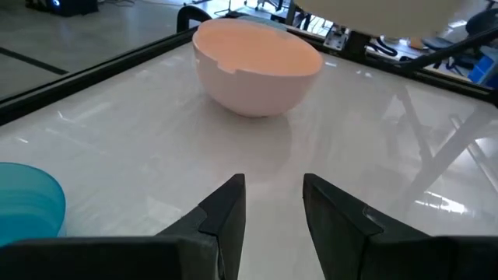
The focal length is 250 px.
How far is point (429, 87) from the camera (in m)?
0.63
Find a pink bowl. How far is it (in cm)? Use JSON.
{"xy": [258, 63], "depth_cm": 41.9}
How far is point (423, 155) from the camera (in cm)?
38.4
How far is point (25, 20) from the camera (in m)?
2.00
